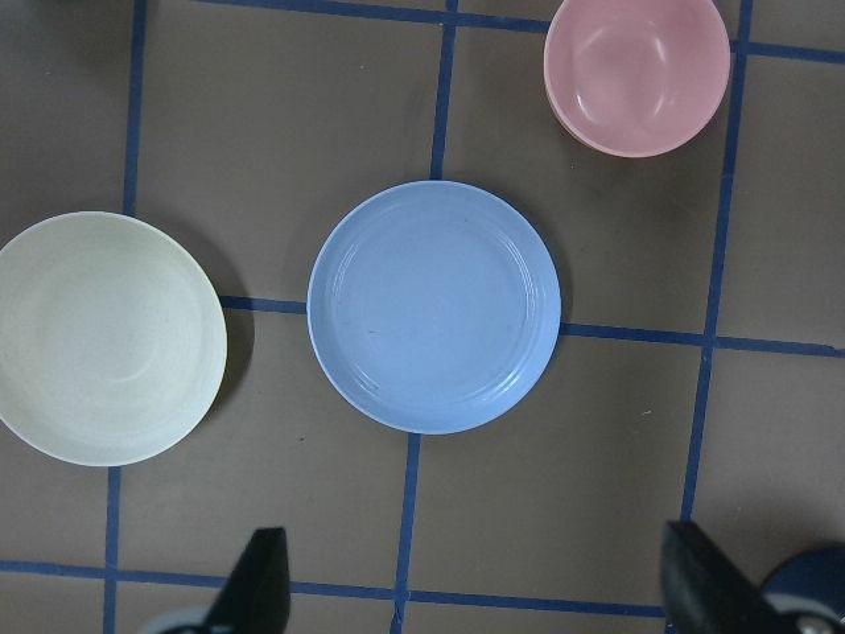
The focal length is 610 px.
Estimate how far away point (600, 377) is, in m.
0.518
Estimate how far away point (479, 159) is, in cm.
50.1
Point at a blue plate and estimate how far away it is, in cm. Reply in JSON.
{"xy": [436, 293], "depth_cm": 50.4}
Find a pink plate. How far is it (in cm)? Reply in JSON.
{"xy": [638, 69], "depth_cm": 48.7}
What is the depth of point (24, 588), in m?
0.522
